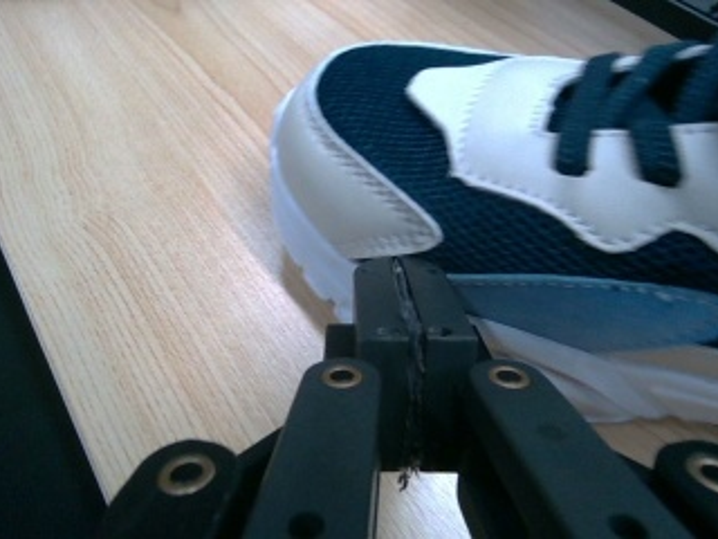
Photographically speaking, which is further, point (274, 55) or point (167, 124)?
point (274, 55)

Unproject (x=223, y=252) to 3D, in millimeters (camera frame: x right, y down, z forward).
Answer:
(-41, -5, 146)

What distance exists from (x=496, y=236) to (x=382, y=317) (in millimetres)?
36

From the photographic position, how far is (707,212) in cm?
8.9

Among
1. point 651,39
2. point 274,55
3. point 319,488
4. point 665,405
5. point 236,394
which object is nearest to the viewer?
point 319,488

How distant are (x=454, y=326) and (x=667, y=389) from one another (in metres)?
0.048

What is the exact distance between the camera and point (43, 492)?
0.523 ft

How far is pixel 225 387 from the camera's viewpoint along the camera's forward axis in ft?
0.403

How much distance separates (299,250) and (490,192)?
0.051 meters

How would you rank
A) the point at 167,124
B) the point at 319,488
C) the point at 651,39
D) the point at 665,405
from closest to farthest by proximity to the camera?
the point at 319,488 → the point at 665,405 → the point at 167,124 → the point at 651,39

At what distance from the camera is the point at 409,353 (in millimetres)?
75

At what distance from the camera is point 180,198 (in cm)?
15.6

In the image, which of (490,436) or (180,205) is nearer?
(490,436)

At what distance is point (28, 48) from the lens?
19.8 centimetres

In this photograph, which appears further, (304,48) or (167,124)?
(304,48)

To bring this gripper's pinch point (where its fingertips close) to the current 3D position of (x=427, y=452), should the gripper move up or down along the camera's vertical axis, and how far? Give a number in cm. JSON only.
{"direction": "down", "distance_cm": 2.2}

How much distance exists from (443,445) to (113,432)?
3.24 inches

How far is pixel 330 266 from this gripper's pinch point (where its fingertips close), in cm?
1.6

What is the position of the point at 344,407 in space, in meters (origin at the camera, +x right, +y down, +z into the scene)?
(-0.002, 0.018, 0.063)

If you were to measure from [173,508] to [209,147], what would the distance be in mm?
142

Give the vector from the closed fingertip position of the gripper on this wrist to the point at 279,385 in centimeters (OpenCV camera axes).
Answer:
(-2.8, 2.3, 1.1)

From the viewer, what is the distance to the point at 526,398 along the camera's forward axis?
64mm

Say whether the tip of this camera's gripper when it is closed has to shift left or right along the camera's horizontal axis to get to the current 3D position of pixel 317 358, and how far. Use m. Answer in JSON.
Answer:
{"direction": "left", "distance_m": 0.018}

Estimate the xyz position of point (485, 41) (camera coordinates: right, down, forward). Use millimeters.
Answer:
(56, -101, 216)

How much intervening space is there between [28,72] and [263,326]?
15.0 cm

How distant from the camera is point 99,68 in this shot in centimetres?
19.2

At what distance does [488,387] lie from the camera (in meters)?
0.066
